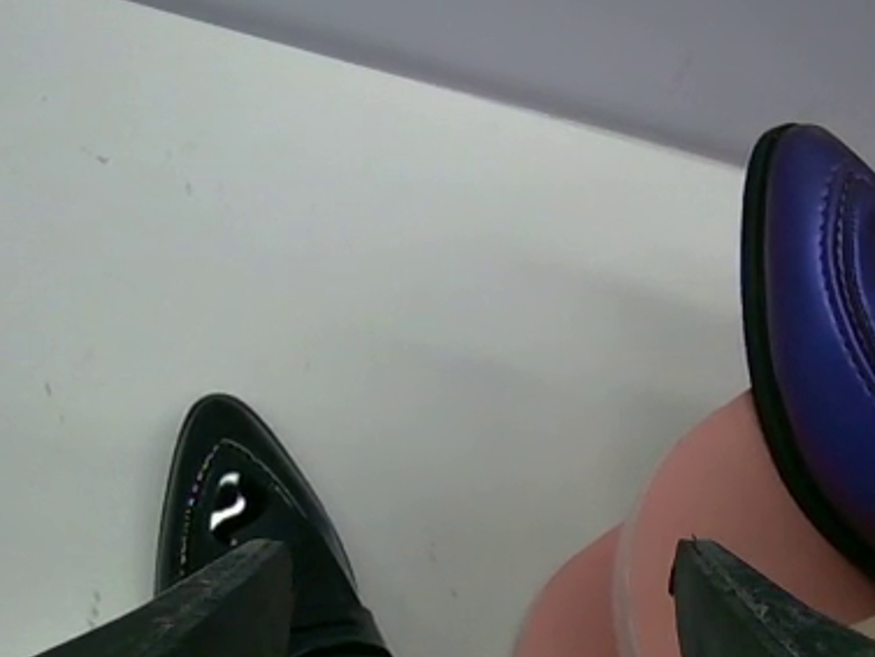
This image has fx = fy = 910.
<question>Which way does the dark purple shoe @ <822, 221> travel if it's shoved outward, away from the photo's middle, right or left?</question>
<answer>Right</answer>
<question>Sorting detections by x descending, would the dark purple shoe @ <822, 221> come after or before an object sitting exactly at the image centre?</question>
<answer>Before</answer>
